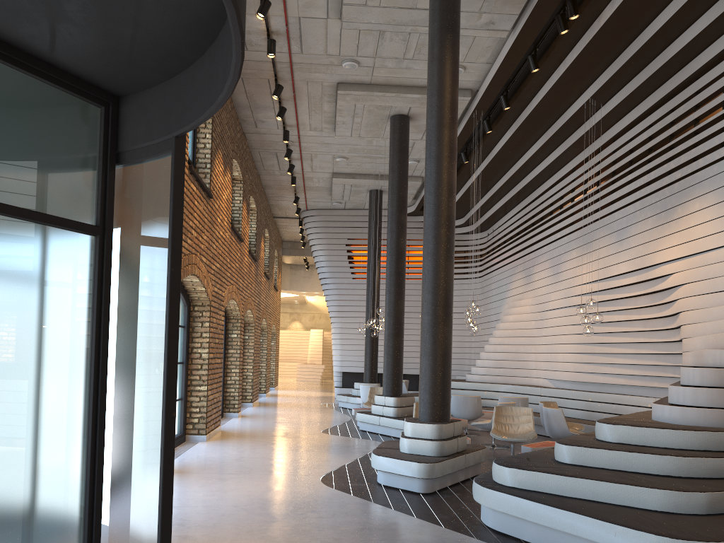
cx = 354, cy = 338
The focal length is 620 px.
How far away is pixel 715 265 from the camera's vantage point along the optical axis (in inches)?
297

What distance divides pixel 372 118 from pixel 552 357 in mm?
5976

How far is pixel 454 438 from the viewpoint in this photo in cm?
725

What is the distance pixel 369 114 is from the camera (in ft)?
38.7

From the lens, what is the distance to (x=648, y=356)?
10.1m

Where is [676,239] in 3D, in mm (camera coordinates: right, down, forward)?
(4333, -1340, 8383)

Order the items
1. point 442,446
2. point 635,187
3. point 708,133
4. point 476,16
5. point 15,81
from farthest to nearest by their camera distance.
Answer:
point 635,187
point 476,16
point 708,133
point 442,446
point 15,81

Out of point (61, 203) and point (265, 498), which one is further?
point (265, 498)

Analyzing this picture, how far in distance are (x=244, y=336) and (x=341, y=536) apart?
39.8ft

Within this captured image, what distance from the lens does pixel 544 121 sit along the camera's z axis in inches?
442

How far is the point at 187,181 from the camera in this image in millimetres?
8120

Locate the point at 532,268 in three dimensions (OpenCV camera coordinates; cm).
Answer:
(406, -162, 1426)

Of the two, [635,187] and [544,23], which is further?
[635,187]

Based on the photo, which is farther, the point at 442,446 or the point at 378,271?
the point at 378,271

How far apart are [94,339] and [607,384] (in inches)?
399

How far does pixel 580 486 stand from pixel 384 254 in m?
15.7

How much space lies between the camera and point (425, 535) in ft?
16.7

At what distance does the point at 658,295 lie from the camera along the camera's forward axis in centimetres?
920

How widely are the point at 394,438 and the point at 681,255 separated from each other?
5418 mm

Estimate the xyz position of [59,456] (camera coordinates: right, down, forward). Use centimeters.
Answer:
(-138, 55, 291)

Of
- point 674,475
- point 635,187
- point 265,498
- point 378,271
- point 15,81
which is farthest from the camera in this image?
point 378,271

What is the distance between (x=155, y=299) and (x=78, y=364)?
48 centimetres

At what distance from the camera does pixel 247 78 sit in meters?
10.7
